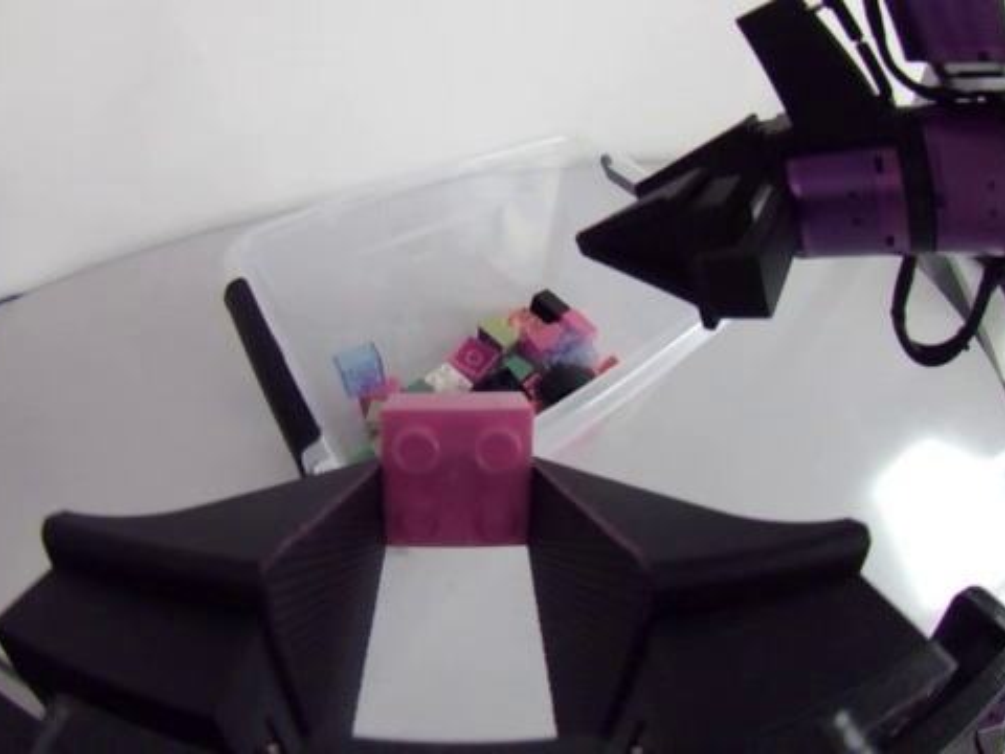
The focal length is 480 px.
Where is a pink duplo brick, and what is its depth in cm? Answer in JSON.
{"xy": [459, 449], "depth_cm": 9.1}
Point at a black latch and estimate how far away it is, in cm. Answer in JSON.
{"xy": [271, 378], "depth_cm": 18.5}
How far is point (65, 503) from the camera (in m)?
0.303
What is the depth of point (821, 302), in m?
0.488
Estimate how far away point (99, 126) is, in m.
0.384
